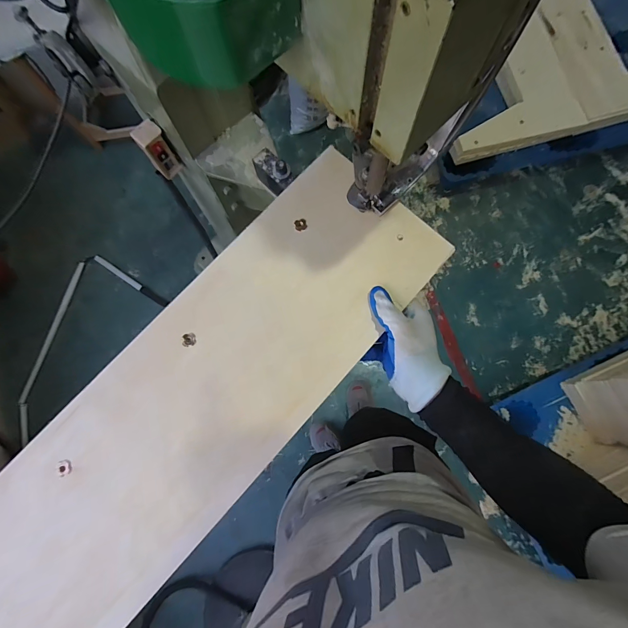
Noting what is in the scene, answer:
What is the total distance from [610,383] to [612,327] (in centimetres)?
53.0

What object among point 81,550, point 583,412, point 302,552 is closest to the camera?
point 302,552

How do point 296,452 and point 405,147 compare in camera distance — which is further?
point 296,452

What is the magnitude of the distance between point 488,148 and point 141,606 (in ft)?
5.561

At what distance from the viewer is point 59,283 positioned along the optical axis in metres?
1.621

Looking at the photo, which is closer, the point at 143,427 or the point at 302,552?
the point at 302,552

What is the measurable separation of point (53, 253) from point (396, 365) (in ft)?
5.864

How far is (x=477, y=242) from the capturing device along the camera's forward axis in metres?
1.535

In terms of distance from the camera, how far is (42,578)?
0.378 meters

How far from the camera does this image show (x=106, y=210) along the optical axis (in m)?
1.649

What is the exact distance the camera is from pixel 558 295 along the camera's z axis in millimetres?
1458

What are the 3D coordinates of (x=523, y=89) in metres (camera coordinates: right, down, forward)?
(0.925, -0.989, 1.511)

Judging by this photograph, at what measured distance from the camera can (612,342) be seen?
1.407 metres

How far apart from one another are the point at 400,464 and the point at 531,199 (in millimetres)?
1573

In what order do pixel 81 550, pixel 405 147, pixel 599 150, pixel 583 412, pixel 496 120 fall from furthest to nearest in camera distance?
pixel 599 150, pixel 496 120, pixel 583 412, pixel 81 550, pixel 405 147

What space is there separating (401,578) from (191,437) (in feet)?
0.878

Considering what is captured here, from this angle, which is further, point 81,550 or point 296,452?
point 296,452

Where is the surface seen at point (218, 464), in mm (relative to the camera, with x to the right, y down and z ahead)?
(-112, 177, 396)

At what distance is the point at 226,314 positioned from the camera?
425mm

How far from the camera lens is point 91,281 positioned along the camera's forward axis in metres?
1.518

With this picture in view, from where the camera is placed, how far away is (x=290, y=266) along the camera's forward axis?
1.442ft

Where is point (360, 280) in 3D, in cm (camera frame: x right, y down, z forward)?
(6.0, -4.3, 43.8)

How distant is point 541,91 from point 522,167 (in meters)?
0.305
